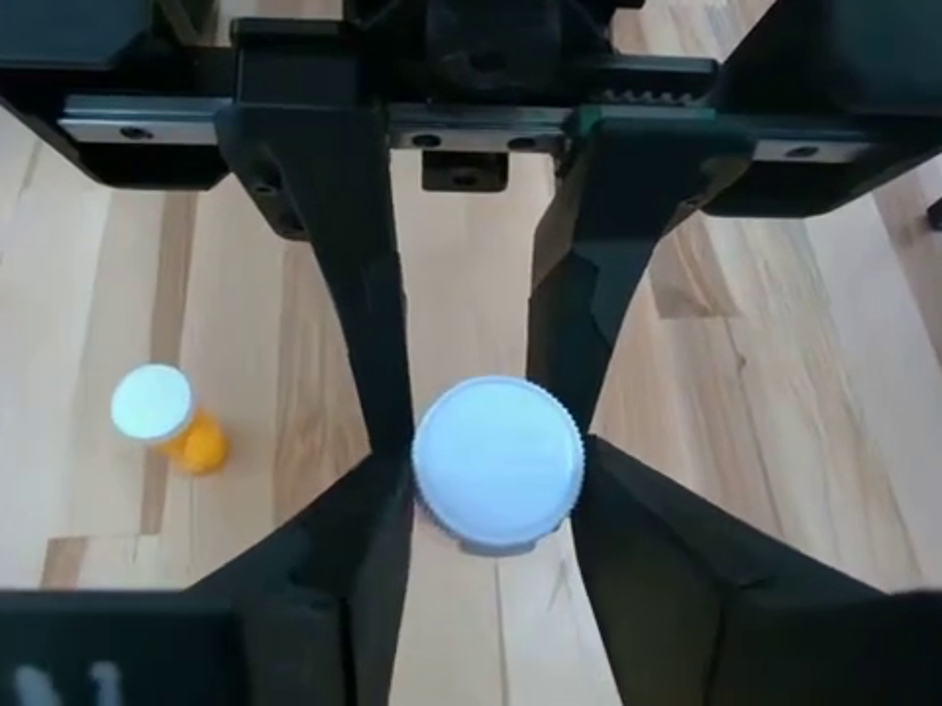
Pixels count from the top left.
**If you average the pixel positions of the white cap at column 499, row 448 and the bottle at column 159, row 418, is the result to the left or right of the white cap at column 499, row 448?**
left

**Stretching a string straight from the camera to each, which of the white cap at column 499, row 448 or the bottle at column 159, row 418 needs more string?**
the bottle

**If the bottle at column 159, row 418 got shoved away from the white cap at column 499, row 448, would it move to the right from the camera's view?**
no

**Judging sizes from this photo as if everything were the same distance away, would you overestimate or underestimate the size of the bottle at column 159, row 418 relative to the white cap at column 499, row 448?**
underestimate

